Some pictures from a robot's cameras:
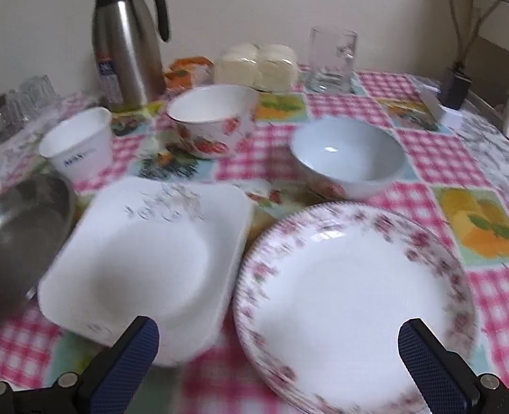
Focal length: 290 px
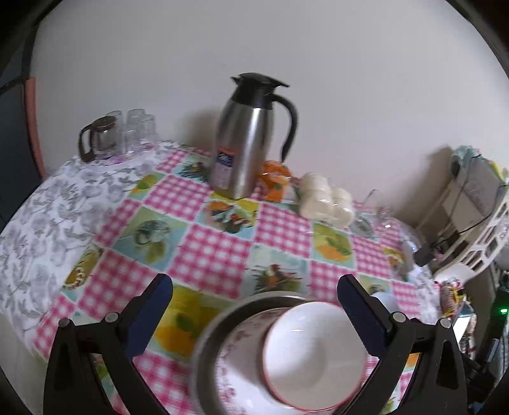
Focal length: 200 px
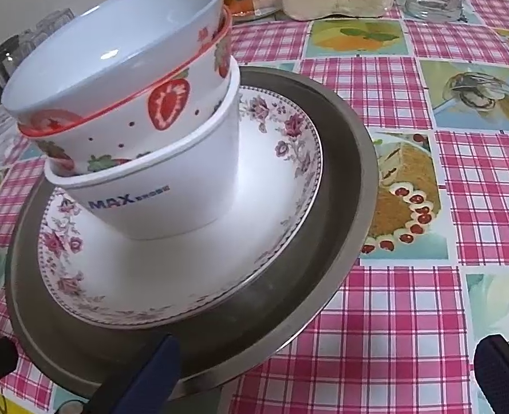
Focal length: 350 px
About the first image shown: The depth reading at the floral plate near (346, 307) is 19.4 centimeters.
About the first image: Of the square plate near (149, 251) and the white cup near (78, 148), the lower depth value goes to the square plate.
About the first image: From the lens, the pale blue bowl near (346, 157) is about 29.7 centimeters away.
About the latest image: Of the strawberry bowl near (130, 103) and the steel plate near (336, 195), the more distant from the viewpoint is the steel plate.
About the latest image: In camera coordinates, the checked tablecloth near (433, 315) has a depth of 16.0 centimeters.
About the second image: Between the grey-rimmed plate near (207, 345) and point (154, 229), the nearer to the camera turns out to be the grey-rimmed plate near (207, 345).
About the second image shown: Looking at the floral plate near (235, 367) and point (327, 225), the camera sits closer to the floral plate near (235, 367).
